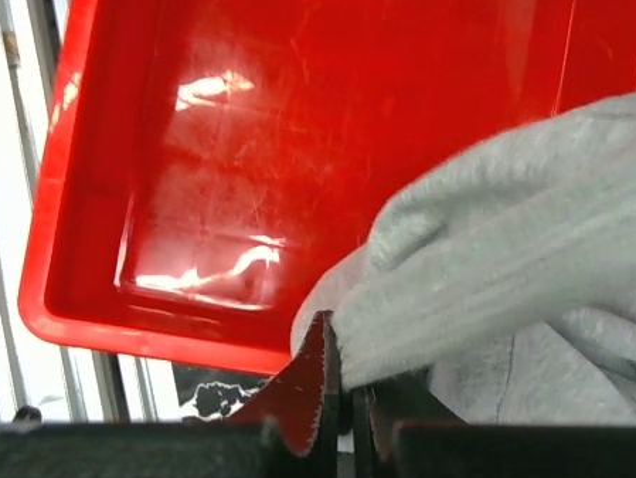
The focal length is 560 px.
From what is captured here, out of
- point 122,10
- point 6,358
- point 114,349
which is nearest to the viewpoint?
point 114,349

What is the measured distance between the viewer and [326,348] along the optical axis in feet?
0.368

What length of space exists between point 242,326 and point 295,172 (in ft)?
0.323

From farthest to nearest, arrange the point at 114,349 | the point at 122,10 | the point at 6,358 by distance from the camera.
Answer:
the point at 6,358, the point at 122,10, the point at 114,349

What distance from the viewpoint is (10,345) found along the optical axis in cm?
33.5

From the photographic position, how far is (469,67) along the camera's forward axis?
34.7cm

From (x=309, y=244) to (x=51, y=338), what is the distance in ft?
0.487

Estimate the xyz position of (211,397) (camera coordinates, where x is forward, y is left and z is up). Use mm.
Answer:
(341, 65, -97)

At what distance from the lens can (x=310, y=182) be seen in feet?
1.120

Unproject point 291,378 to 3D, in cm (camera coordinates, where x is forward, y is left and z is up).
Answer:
(9.6, 0.5, -2.4)

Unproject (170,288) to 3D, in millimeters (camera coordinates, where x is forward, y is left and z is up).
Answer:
(337, 88, -30)

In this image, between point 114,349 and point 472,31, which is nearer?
point 114,349

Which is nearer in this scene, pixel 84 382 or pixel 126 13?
pixel 126 13

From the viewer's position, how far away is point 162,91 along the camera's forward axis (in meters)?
0.338

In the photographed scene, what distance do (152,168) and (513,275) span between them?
0.923ft

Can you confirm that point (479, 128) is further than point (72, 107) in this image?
Yes

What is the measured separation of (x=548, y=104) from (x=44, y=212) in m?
0.297

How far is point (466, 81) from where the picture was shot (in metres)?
0.347

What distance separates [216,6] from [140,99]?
0.073 metres

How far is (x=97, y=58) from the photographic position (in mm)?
273

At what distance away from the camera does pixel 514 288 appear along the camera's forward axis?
0.306ft

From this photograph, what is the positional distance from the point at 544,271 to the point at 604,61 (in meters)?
0.275

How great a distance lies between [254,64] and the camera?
0.341 meters
